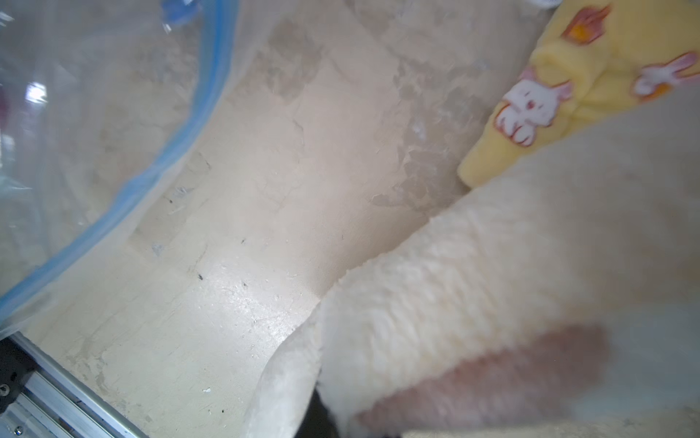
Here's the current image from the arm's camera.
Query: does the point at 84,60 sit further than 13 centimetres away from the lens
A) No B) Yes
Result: B
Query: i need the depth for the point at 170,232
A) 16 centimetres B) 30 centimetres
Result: B
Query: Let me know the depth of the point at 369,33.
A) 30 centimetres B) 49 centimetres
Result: A
